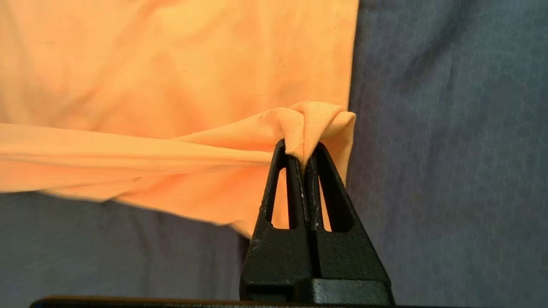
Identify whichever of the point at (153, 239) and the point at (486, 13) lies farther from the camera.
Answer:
The point at (153, 239)
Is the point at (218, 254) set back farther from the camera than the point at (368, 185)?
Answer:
Yes
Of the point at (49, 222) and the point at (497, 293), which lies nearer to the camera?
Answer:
The point at (497, 293)
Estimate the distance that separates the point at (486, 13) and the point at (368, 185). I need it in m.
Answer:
0.118 meters
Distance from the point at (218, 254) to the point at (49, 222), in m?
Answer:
0.185 meters
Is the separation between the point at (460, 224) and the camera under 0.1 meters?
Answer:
No
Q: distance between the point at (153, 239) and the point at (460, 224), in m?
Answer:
0.219 meters
